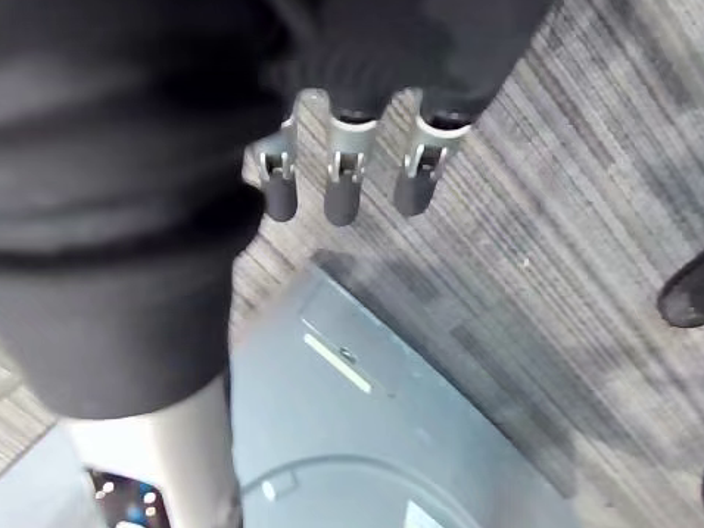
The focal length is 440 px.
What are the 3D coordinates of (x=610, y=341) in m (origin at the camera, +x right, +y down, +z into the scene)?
(0.306, 0.093, 0.532)

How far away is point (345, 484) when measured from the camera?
40.7 cm

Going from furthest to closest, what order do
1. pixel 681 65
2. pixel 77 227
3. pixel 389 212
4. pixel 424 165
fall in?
1. pixel 389 212
2. pixel 681 65
3. pixel 424 165
4. pixel 77 227

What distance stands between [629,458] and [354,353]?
1.362 feet

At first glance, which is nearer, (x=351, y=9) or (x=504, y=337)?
(x=351, y=9)

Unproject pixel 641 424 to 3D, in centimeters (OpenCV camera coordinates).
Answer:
(37.4, 20.8, 57.5)

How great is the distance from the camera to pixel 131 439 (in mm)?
63

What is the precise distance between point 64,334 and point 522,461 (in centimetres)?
70.7

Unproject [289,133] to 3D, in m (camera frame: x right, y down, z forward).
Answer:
(-0.020, -0.042, 0.145)

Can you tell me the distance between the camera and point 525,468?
2.080ft

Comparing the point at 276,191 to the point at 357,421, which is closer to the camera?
the point at 276,191

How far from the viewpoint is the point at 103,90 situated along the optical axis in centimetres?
4.3

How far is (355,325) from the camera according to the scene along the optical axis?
56.3 cm

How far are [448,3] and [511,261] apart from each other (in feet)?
1.559

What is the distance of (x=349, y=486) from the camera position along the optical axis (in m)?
0.409

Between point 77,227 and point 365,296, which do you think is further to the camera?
point 365,296

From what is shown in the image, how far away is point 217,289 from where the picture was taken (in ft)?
0.201

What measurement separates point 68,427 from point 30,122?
0.146 feet

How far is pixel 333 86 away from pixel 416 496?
0.469m

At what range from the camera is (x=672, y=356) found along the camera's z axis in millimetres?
523

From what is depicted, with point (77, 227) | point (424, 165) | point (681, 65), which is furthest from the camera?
point (681, 65)

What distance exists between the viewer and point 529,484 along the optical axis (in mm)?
617
